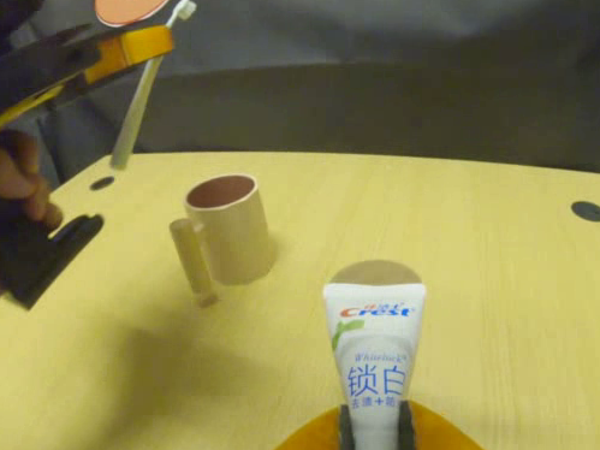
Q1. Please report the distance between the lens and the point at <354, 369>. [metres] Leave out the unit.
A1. 0.140

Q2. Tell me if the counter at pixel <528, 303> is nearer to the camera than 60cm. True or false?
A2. True

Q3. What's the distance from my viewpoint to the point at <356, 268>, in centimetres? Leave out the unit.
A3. 37.8

